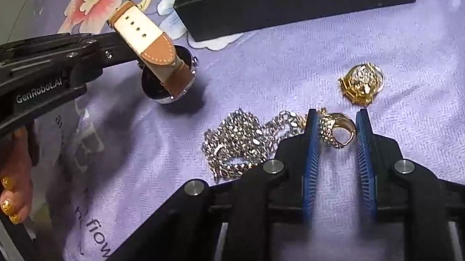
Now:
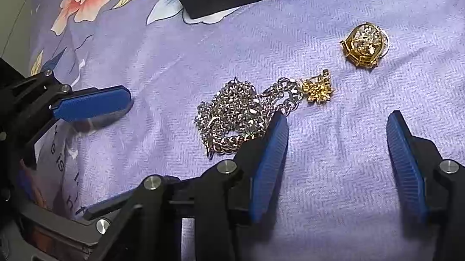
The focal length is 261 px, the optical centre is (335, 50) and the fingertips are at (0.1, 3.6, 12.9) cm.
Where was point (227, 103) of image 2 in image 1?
[232, 133]
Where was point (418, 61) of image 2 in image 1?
[410, 99]
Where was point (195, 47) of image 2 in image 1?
[200, 74]
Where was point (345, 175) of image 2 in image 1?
[338, 203]
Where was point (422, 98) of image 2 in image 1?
[411, 136]
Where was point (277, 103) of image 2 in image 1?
[278, 135]
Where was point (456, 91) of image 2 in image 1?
[443, 130]
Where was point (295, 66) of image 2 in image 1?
[296, 100]
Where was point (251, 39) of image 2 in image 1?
[254, 70]
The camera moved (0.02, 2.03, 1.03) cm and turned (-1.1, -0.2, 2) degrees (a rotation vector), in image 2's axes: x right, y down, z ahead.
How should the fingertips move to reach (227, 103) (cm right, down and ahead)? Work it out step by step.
In image 1: (232, 133)
Lens distortion: too large to triangulate
Depth by eye ~ 13.9 cm
Right of the camera ~ -6.3 cm
Down from the camera ~ 3.1 cm
From the fingertips = (right, down, depth) - fingertips = (-6.3, 3.1, 13.9) - (0.1, 3.6, 12.9) = (-6.4, -0.5, 1.0) cm
Would closing now pinch that exact spot? no
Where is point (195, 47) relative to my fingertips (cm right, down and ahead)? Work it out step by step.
In image 1: (200, 74)
Lens distortion: too large to triangulate
Depth by eye ~ 17.1 cm
Right of the camera ~ -10.3 cm
Down from the camera ~ -0.2 cm
From the fingertips = (right, down, depth) - fingertips = (-10.3, -0.2, 17.1) - (0.1, 3.6, 12.9) = (-10.4, -3.8, 4.2) cm
Would closing now pinch that exact spot? no
